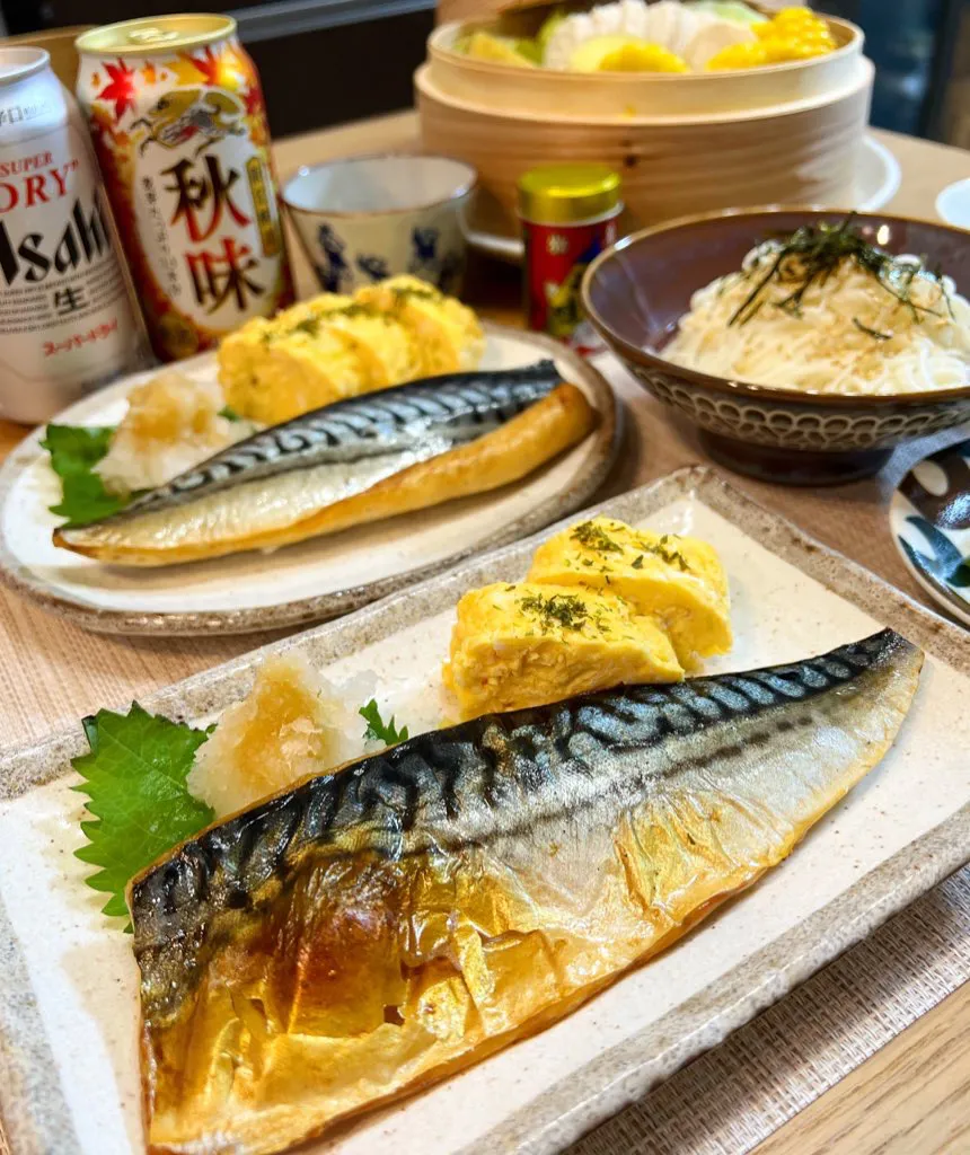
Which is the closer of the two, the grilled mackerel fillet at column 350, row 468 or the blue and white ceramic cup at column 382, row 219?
Comparing the grilled mackerel fillet at column 350, row 468 with the blue and white ceramic cup at column 382, row 219, the nearer to the camera is the grilled mackerel fillet.
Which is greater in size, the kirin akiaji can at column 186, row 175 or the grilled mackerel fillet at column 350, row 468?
In the comparison of the kirin akiaji can at column 186, row 175 and the grilled mackerel fillet at column 350, row 468, the larger is the grilled mackerel fillet.
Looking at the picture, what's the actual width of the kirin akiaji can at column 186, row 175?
The estimated width of the kirin akiaji can at column 186, row 175 is 6.8 centimetres.
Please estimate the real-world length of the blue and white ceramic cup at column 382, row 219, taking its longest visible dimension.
Lengthwise, the blue and white ceramic cup at column 382, row 219 comes in at around 7.9 centimetres.
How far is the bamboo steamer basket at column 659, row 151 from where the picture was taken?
From where the picture was taken, the bamboo steamer basket at column 659, row 151 is about 63.5 centimetres away.
